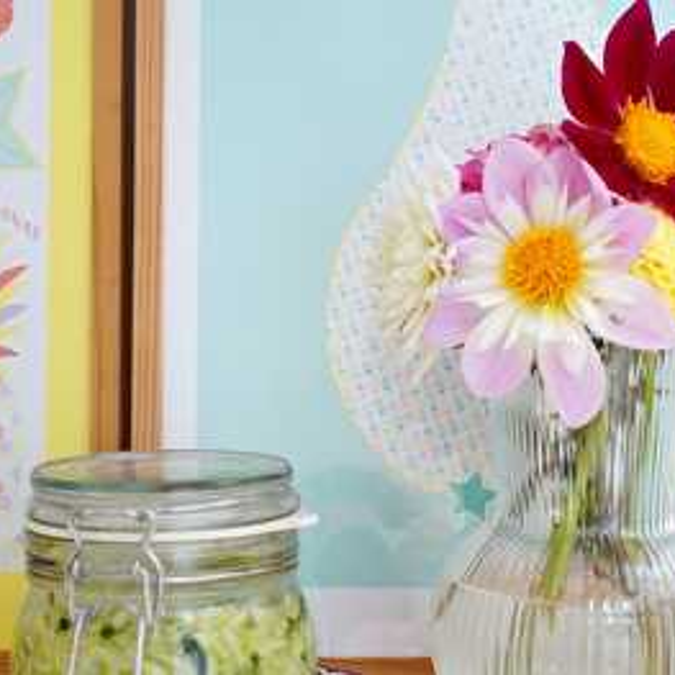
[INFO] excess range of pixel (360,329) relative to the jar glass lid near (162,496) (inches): 5.2
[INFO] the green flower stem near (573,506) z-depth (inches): 32.3
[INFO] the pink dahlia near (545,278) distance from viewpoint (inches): 31.5
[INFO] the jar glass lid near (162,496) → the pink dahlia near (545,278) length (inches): 6.7
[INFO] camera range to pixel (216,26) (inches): 37.1
